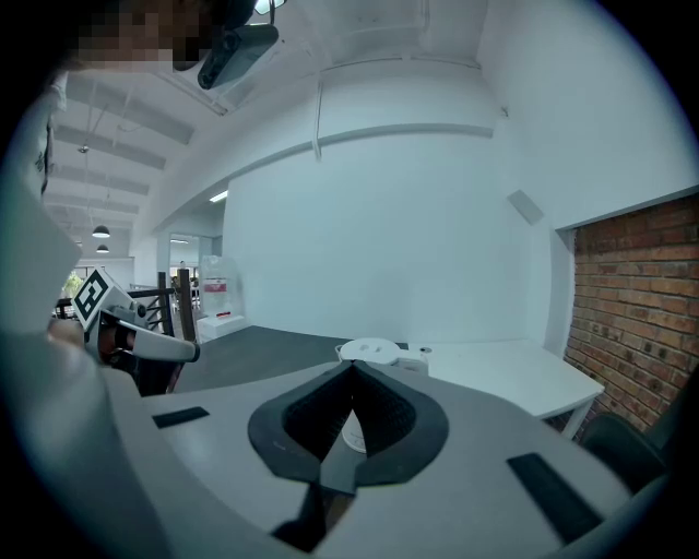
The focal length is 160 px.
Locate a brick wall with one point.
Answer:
[639,294]

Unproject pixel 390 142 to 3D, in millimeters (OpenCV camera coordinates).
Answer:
(241, -899, 875)

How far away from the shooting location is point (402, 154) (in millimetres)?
863

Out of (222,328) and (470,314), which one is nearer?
(470,314)

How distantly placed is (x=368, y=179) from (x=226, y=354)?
4.252ft

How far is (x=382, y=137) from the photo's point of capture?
88.5 centimetres

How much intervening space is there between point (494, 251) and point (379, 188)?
2.512ft

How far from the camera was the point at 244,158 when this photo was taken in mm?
1128

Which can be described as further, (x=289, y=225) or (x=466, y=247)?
(x=289, y=225)

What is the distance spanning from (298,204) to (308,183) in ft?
0.528

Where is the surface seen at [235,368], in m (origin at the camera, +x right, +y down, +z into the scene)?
(-0.537, 0.401, 0.605)

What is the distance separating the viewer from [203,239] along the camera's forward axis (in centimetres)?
319.9

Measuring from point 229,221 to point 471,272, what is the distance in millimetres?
1882

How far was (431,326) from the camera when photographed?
0.871 meters

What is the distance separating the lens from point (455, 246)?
82.1 centimetres

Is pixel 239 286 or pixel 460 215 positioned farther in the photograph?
pixel 239 286

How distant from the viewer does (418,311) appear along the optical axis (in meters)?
0.888

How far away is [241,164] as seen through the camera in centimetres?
113.3
